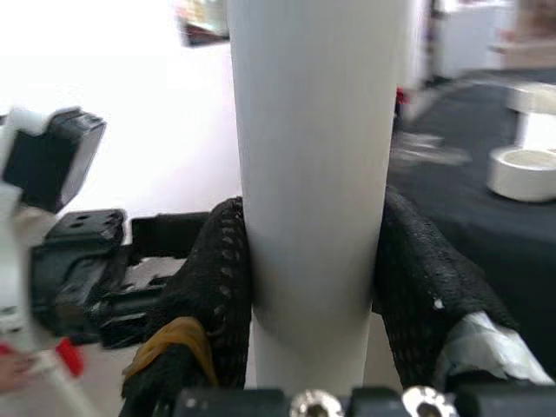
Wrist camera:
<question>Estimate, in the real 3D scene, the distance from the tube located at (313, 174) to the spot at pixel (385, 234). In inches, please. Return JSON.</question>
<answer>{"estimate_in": 1}</answer>
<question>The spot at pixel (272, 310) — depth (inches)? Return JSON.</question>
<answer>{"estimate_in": 3}</answer>
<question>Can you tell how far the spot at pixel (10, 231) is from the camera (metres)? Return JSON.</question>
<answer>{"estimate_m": 0.13}</answer>
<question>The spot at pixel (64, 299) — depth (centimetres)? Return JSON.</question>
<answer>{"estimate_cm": 13}</answer>
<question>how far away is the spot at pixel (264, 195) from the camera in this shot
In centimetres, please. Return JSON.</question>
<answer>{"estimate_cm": 7}</answer>
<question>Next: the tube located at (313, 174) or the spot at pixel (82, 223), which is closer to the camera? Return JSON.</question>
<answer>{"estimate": "tube located at (313, 174)"}</answer>
